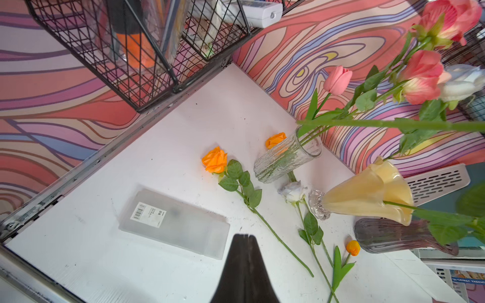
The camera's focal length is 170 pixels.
If this photo were flipped vertically, which side would the orange bud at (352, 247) be on, left or right?
right
Suppose the lens faces north horizontally: is the orange bud more to the west or east of the image centre?
east
